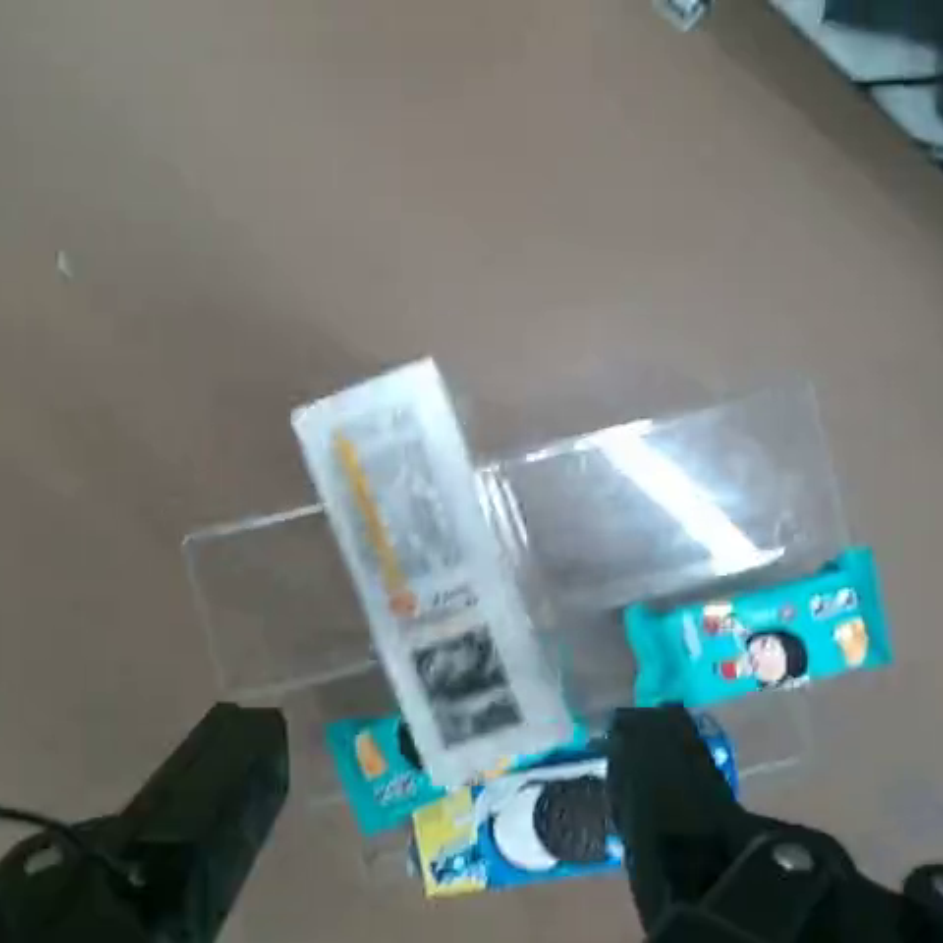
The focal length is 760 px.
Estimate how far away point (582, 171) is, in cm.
47.1
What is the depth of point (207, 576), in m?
0.341
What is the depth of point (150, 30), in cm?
47.0
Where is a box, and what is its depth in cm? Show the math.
Position in the image: (433, 590)
Opposite edges: (359, 384), (505, 764)
Apparent span = √((505 - 359)² + (764 - 384)²) = 407 px
Real span ≈ 9.5 cm
Depth = focal length × real span / apparent span = 760 × 9.5 / 407 = 17.7 cm
